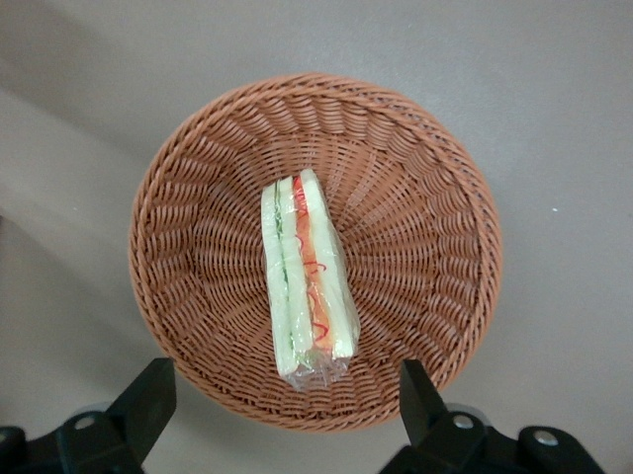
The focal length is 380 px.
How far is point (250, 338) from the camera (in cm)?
36.4
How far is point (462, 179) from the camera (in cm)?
27.0
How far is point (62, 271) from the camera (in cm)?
37.6
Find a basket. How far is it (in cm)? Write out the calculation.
Pixel: (407, 195)
Opposite edges: (159, 344), (469, 159)
Size in the image = sqrt((469 - 159)**2 + (344 - 159)**2) = 361 px
Real size ~ 28.6 cm
Distance from the camera = focal length * real size / size in the image = 380 * 28.6 / 361 = 30.1 cm
